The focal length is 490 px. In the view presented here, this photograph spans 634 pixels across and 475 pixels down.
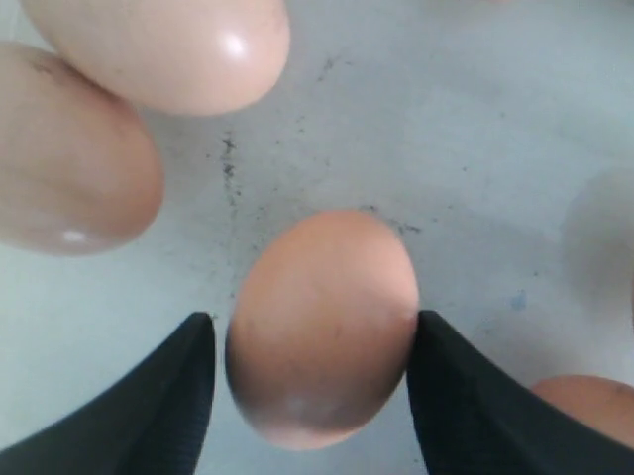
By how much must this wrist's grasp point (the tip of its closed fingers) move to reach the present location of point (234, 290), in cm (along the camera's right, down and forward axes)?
(-2.4, -1.0, 2.7)

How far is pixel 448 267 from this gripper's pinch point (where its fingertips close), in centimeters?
4.4

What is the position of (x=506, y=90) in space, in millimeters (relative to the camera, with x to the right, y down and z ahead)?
(48, -32, 123)

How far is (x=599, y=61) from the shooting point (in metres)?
0.118

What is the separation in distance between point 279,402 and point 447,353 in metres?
0.036

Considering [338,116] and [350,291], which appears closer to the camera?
[350,291]

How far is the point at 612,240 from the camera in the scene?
12.8 centimetres

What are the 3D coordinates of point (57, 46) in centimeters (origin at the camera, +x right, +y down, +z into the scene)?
(-5.1, -3.4, 9.8)

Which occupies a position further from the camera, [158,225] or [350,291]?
[158,225]

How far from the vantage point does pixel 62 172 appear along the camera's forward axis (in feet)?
0.333

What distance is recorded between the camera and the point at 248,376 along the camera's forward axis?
0.104 metres

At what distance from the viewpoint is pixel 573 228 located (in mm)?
128

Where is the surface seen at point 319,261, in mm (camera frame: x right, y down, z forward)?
(1, 10, 105)

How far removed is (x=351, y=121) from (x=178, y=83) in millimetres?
50

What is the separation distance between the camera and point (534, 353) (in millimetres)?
138

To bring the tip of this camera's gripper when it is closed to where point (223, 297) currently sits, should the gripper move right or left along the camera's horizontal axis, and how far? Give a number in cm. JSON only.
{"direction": "left", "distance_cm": 2.7}

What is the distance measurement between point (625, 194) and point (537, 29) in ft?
0.154

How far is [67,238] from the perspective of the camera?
10.8cm

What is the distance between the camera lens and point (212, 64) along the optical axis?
92 mm

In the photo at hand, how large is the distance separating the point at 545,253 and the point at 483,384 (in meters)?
0.059

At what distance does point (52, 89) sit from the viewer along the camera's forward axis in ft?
0.336

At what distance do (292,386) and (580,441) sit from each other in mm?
53

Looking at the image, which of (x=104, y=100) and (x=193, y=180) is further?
(x=193, y=180)

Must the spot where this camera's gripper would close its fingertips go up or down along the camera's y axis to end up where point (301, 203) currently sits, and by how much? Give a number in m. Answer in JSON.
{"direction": "up", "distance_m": 0.036}

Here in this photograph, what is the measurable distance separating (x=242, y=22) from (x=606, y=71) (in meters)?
0.088
